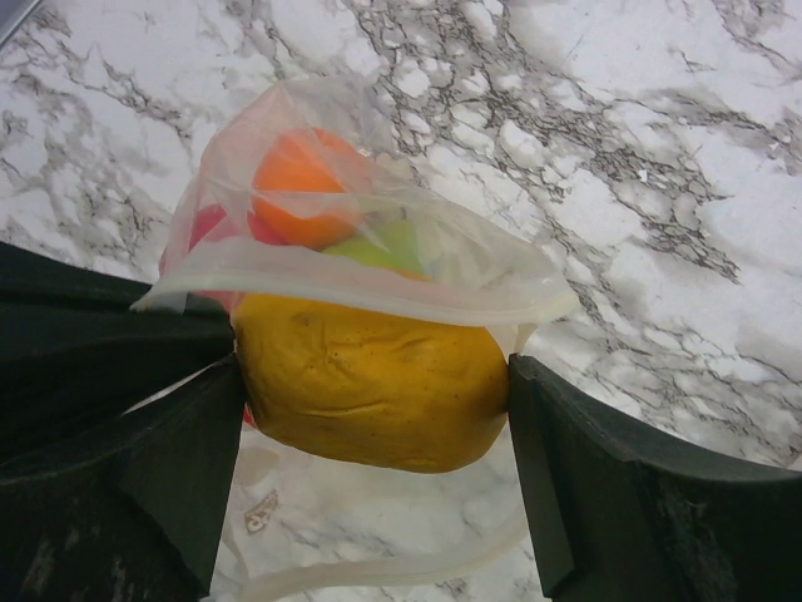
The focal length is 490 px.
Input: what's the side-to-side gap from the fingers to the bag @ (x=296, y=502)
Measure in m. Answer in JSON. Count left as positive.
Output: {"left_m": 0.066}
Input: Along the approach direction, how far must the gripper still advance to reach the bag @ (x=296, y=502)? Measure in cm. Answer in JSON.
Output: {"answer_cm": 2.8}
